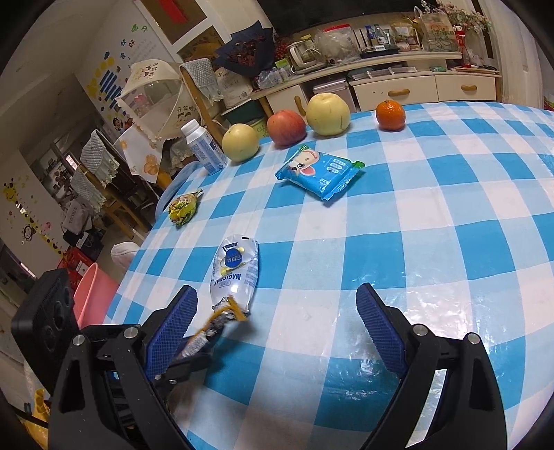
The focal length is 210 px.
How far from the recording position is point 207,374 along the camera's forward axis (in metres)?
0.162

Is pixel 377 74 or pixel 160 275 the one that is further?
pixel 377 74

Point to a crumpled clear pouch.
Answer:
(235, 273)

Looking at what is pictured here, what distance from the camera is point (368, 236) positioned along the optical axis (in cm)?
19.0

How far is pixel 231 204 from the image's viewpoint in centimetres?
34.1

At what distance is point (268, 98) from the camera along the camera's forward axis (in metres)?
1.207

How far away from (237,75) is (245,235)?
1500 mm

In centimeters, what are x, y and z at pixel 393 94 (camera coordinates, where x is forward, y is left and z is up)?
(95.2, -69.0, 80.8)

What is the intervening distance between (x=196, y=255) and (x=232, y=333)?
0.146m

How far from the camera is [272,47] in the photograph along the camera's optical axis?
103.5 centimetres

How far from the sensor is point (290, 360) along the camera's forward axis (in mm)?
146

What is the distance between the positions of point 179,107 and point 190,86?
16.0cm

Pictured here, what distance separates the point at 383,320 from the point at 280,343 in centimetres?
10.8

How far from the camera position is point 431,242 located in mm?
153

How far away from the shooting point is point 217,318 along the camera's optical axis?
147mm

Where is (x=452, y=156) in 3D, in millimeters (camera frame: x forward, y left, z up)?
(197, -226, 95)

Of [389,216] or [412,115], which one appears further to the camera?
[412,115]

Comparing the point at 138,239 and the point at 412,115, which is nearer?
the point at 412,115
